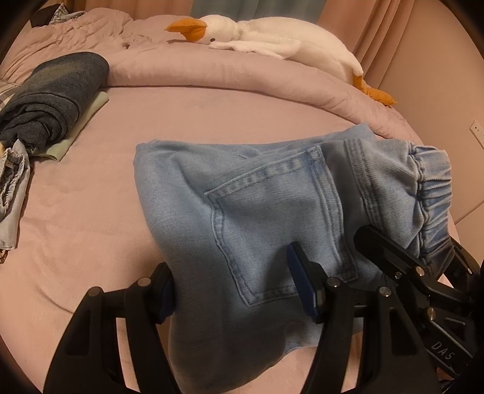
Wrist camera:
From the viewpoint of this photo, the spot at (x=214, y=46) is fourteen inches away.
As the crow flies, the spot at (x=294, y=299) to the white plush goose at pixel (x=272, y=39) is twenty-five inches.
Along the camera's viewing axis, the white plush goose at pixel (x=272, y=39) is sixteen inches out.
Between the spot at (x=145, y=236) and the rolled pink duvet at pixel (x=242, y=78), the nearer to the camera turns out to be the spot at (x=145, y=236).
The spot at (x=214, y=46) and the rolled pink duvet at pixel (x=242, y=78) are six inches apart.
